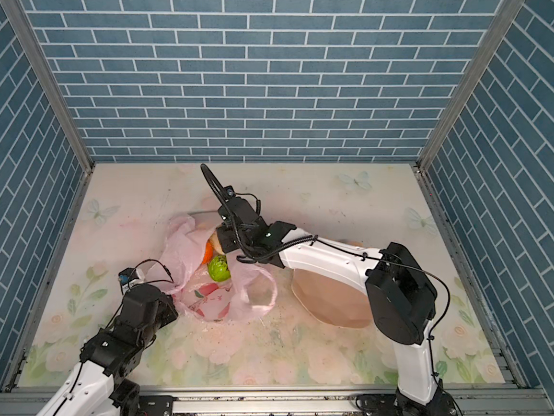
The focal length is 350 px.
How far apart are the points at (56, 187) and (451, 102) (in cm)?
123.4
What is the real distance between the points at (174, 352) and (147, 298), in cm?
27.2
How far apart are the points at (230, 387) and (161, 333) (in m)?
0.21
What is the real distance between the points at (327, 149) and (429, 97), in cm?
34.6
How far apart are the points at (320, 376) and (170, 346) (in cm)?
35.7
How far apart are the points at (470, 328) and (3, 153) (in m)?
1.22
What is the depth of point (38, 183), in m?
0.97
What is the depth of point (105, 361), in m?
0.57
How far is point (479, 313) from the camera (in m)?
0.92
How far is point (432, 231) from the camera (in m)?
1.07
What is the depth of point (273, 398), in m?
0.79
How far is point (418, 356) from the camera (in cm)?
56.3
